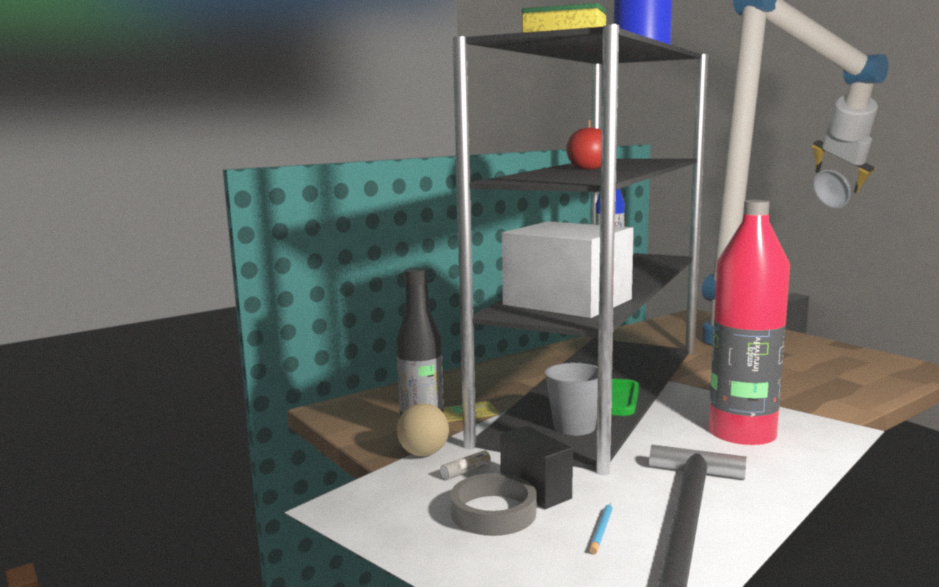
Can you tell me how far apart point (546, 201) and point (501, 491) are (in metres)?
0.824

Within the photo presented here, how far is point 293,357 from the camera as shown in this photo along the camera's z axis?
4.249 ft

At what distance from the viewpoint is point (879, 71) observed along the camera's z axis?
1.368 meters

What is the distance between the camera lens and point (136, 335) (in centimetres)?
465.2

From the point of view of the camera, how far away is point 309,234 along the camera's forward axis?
4.182ft

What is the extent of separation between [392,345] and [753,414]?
0.669 meters

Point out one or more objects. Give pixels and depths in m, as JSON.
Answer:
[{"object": "box", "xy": [538, 464], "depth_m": 0.834}, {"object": "bowl", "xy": [832, 188], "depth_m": 1.595}]

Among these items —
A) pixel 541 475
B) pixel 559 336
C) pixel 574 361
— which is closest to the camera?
pixel 541 475

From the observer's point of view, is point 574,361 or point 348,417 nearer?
point 348,417

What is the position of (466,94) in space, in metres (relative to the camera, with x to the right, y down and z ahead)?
(-0.004, -0.234, 0.895)

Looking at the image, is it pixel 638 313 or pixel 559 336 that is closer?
pixel 559 336

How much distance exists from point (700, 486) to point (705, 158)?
3.273 meters

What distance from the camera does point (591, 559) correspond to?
0.742 meters

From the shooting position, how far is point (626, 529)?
0.794m

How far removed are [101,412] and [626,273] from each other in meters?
3.102

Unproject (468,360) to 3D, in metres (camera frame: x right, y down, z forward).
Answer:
(-0.001, 0.085, 0.966)

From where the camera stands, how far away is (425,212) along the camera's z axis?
1.401m

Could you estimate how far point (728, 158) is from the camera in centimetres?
135.8
